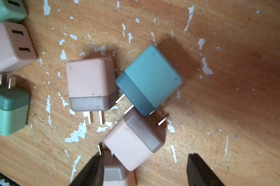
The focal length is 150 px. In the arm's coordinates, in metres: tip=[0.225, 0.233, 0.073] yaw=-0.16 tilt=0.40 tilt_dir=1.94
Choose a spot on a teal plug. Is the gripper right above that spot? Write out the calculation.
Teal plug: pixel (151, 77)
Where the gripper would land: (154, 136)
Offset right in the image: about -0.003 m
Offset up in the image: about 0.048 m
Image right, in the arm's axes = (cos(yaw), sin(yaw)) = (cos(-0.16), sin(-0.16)) = (0.987, -0.159)
Image up, in the arm's axes = (-sin(yaw), cos(yaw)) = (0.159, 0.987)
Move = offset right * image right + offset up * image up = -0.003 * (0.987, -0.159) + 0.048 * (0.159, 0.987) = (0.005, 0.048) m
Target = tip + move = (0.225, 0.233) + (0.005, 0.048) = (0.230, 0.281) m
Distance to move = sqrt(0.005^2 + 0.048^2) = 0.048 m
Lined up (within 0.02 m)? 0.048 >= 0.02, so no
